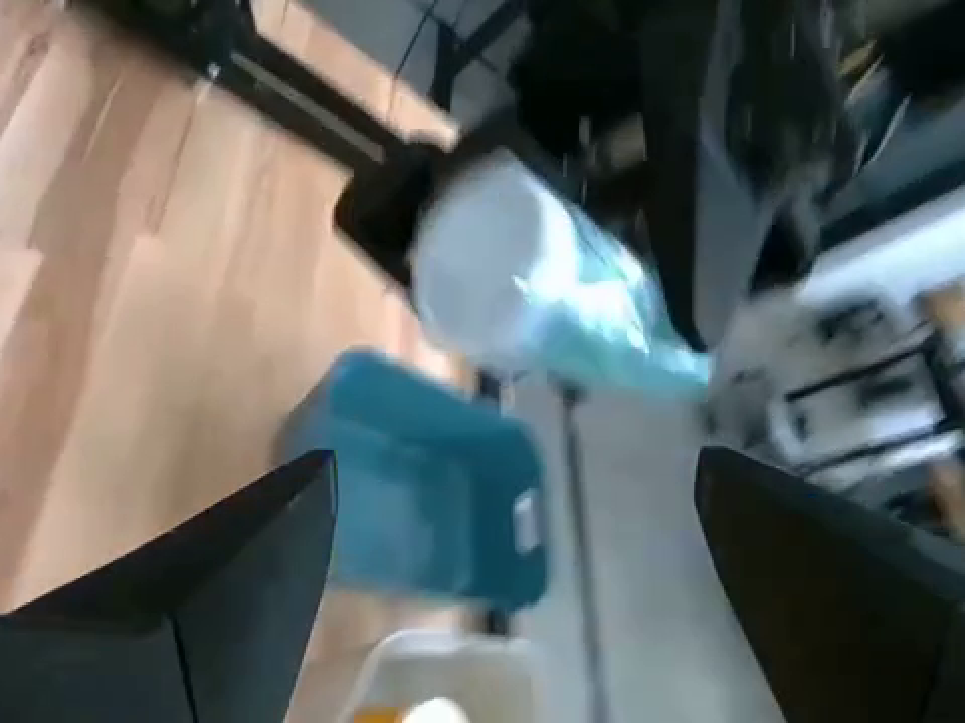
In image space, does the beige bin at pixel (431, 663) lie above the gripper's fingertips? no
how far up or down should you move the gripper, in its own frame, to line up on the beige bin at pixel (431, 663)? 28.3 cm down
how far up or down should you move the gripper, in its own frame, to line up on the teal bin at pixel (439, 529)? 24.8 cm down
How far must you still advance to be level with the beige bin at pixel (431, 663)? 23.7 cm
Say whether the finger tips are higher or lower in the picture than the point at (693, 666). higher
